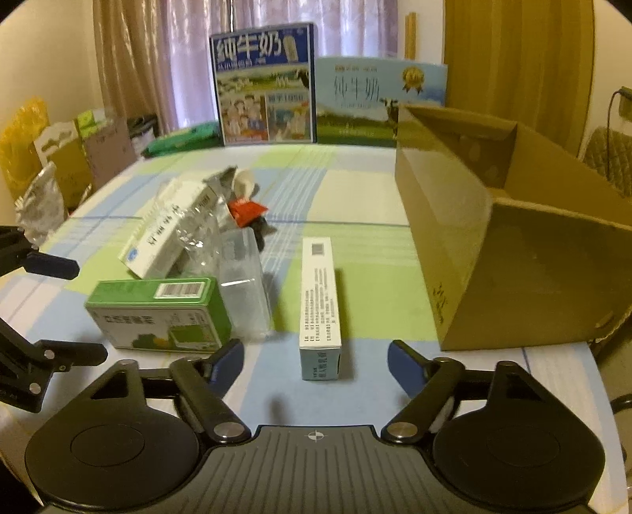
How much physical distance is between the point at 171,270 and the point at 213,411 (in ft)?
0.901

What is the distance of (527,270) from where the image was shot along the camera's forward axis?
154 millimetres

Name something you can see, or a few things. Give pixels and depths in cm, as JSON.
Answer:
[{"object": "green box", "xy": [158, 315], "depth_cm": 19.1}, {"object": "long white box", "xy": [320, 301], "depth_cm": 20.9}, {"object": "open cardboard carton", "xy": [514, 253], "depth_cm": 14.8}]

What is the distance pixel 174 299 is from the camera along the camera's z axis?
18.8 centimetres

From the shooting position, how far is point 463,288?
17.4cm

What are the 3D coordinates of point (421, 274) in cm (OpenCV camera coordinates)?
(10.8, 0.1, 28.8)

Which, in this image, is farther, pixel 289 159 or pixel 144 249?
pixel 289 159

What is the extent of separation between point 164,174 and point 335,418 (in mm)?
576

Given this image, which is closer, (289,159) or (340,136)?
(289,159)

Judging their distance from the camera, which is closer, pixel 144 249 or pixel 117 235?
pixel 144 249

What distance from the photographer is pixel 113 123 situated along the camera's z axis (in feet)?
3.399

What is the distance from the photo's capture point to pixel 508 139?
375 millimetres

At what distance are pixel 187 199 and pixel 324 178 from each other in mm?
248

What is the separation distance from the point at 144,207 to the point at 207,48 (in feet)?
4.405

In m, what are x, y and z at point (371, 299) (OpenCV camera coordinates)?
(0.051, 0.024, 0.263)

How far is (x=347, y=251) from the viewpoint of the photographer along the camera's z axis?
32.0 centimetres

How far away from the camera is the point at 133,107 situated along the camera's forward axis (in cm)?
142.7

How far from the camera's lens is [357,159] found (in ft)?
1.742
